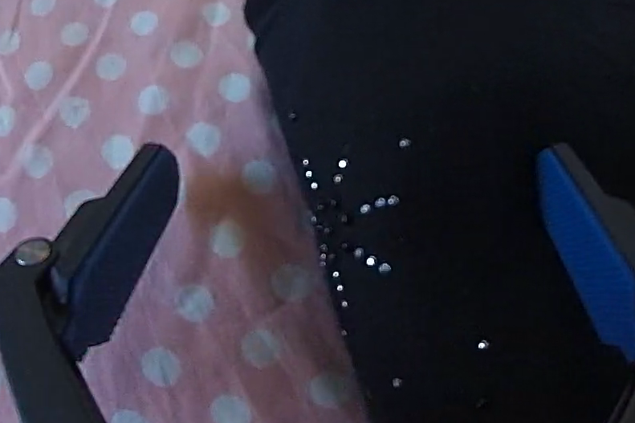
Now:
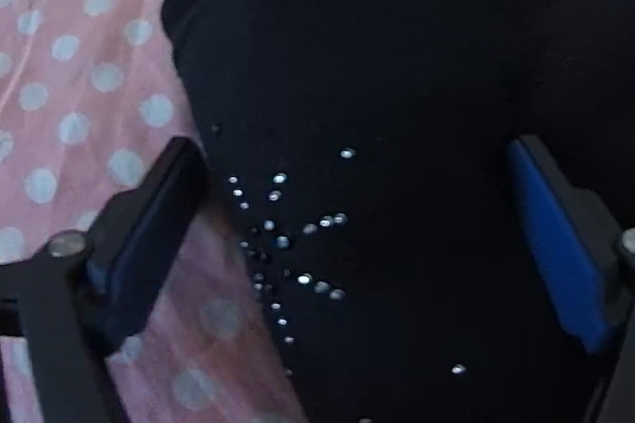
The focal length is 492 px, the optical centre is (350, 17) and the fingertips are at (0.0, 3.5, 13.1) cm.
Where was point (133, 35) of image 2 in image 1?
[211, 17]
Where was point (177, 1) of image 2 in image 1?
out of view
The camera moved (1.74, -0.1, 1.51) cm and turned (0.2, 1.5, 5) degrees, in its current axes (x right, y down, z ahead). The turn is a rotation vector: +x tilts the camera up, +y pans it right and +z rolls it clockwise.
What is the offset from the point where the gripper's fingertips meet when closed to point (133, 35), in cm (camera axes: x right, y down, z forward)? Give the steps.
In image 1: (211, 17)
Lens distortion: too large to triangulate
Estimated depth: about 14.3 cm
Right of the camera: about -6.8 cm
Down from the camera: about 0.6 cm
Offset = (right, down, depth) - fingertips = (-6.8, 0.6, 14.3) - (0.0, 3.5, 13.1) = (-6.8, -2.9, 1.2) cm
Would closing now pinch that exact spot? no
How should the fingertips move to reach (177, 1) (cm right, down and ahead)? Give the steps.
In image 1: out of view, so can't triangulate
Estimated depth: about 13.8 cm
Right of the camera: about -5.1 cm
Down from the camera: about -0.5 cm
Offset = (right, down, depth) - fingertips = (-5.1, -0.5, 13.8) - (0.0, 3.5, 13.1) = (-5.1, -4.0, 0.7) cm
Would closing now pinch that exact spot? no
